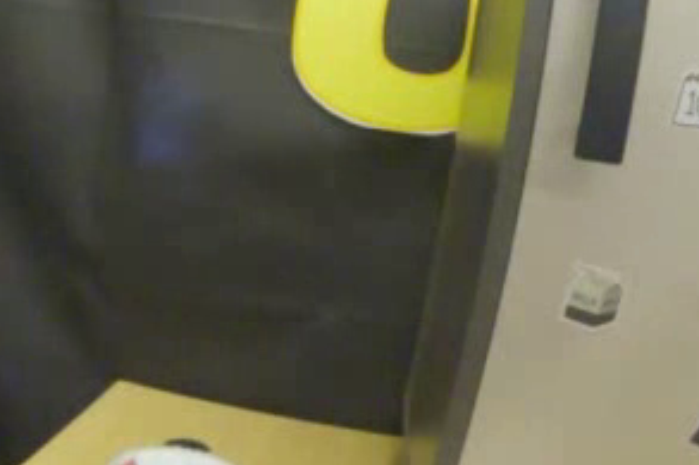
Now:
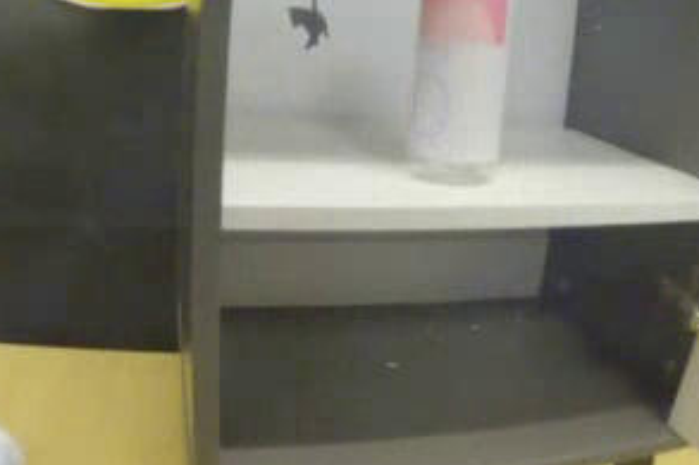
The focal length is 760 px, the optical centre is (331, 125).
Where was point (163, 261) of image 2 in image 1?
[398, 355]
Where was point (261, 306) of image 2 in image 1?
hidden
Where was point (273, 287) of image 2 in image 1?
hidden
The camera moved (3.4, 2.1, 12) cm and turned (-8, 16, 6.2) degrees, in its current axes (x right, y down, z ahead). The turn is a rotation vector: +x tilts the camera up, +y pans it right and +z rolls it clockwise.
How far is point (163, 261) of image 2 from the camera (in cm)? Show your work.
Match in image 1: (398, 355)
Lens distortion: too large to triangulate
Depth ~ 86.6 cm
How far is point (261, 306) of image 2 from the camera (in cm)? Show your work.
Match in image 1: hidden, so can't triangulate
Depth ~ 70.9 cm
